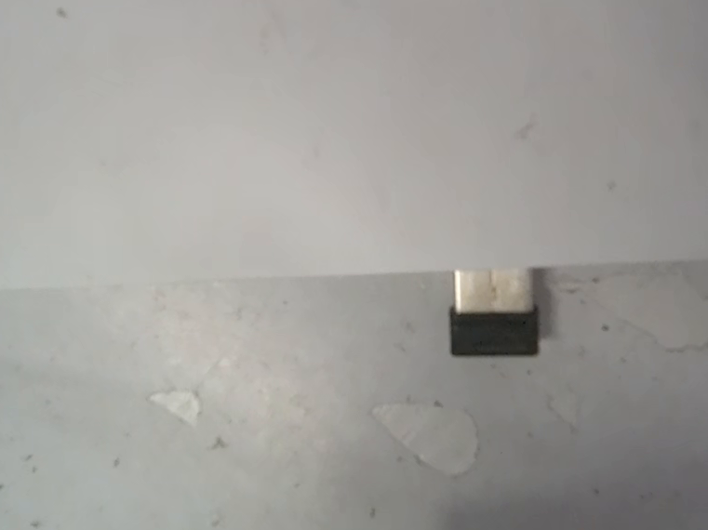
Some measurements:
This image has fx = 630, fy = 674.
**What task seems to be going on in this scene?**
The task appears to involve plugging in or removing a small USB-style device, although the image alone does not confirm which.

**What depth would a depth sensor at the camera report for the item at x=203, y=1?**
Around 10 centimeters

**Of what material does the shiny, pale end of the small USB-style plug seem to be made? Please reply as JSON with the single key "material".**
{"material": "metal"}

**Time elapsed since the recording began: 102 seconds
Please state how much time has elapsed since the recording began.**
102 seconds

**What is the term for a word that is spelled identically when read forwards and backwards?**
Such a word is called a palindrome.

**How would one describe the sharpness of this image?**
Somewhat soft and blurry

